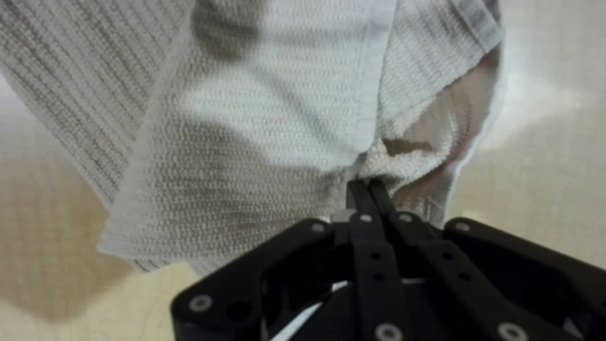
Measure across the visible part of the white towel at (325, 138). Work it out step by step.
Physical size ≈ 21.0 cm
Edges: (57, 138), (479, 138)
Size in pixels = 479 − 57 = 422 px
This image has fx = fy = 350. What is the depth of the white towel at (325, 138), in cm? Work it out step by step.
Distance from the camera = focal length × physical size ÷ size in pixels = 350 × 21.0 ÷ 422 = 17.4 cm
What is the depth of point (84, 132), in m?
0.173
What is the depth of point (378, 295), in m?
0.080
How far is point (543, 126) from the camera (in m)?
0.195
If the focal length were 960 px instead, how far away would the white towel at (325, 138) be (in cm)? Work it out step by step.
Distance from the camera = focal length × physical size ÷ size in pixels = 960 × 21.0 ÷ 422 = 47.8 cm
